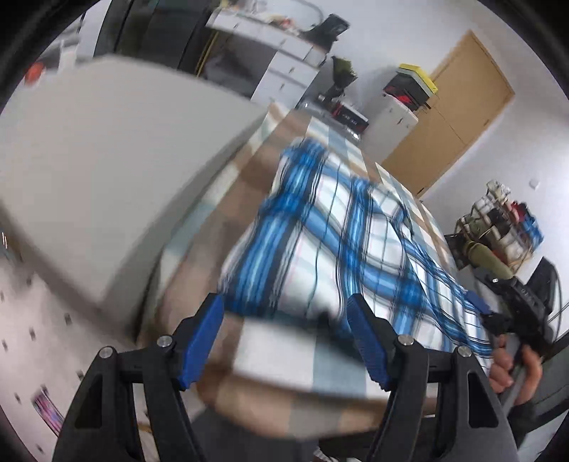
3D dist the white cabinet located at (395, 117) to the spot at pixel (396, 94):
0.23 meters
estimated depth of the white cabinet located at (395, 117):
1.22 meters
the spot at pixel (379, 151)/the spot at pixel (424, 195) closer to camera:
The spot at pixel (379, 151)
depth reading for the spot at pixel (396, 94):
1.20 meters
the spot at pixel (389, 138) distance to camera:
1.35 meters
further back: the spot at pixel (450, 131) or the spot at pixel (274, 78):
The spot at pixel (450, 131)
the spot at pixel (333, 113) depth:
1.15 meters
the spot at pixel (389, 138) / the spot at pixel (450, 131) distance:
1.10 meters
